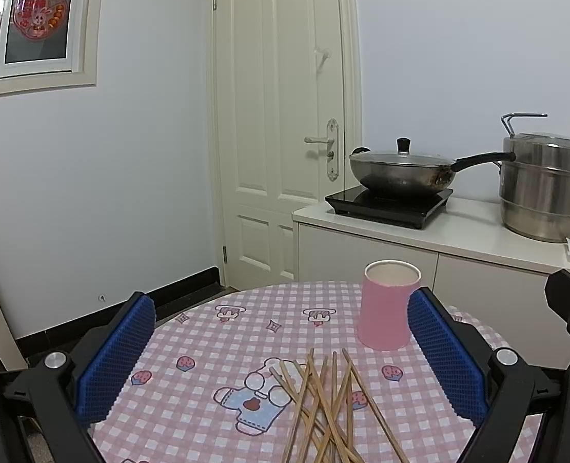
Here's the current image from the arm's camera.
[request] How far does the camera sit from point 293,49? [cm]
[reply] Approximately 122.4 cm
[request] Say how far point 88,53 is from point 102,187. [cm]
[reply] Approximately 67.3 cm
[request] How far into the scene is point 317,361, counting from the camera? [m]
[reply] Approximately 0.399 m
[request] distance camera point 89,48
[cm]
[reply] Approximately 111.9 cm
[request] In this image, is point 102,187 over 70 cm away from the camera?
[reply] Yes
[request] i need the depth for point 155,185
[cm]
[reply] Approximately 158.3 cm
